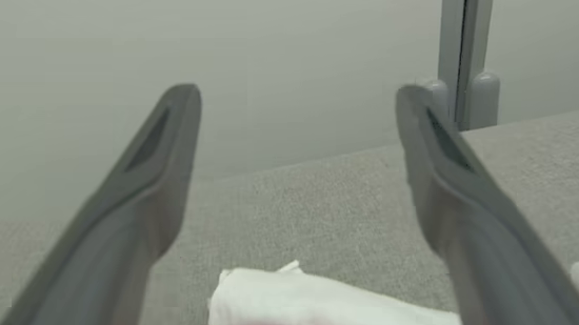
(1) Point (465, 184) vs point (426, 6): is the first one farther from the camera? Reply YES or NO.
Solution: NO
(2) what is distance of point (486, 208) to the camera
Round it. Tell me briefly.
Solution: Seen from the camera, point (486, 208) lies at a depth of 8 cm.
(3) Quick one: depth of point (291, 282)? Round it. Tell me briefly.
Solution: Point (291, 282) is at a depth of 23 cm.
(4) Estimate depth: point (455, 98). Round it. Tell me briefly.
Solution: In this image, the depth of point (455, 98) is roughly 66 cm.
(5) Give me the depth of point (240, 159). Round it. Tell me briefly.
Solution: Point (240, 159) sits 67 cm from the camera.
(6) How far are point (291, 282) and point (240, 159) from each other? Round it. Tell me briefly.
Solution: A straight line from point (291, 282) to point (240, 159) would be 45 cm long.
